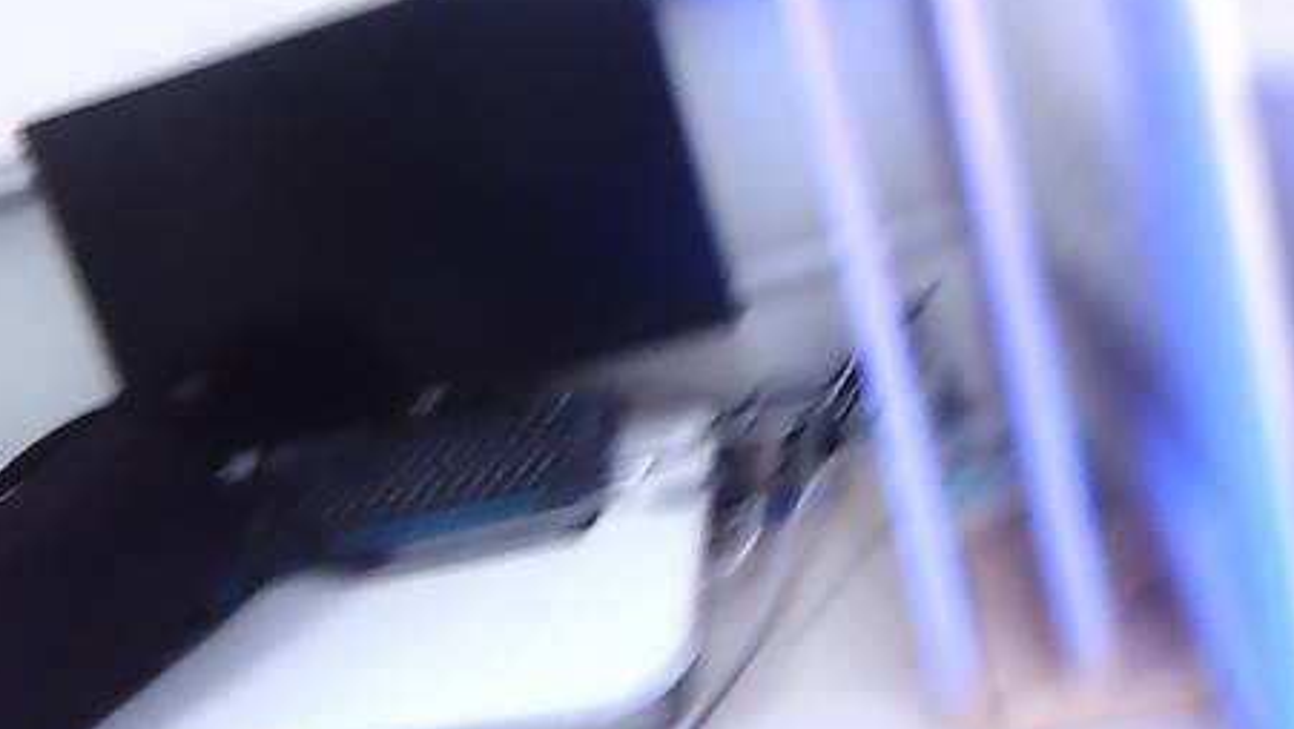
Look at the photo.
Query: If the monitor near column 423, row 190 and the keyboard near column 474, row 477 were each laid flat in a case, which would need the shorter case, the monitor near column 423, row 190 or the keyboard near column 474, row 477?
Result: The keyboard
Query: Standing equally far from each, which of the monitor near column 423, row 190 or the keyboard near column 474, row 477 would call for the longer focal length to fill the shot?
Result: The keyboard
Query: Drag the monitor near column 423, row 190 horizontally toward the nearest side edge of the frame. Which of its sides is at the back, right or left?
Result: Right
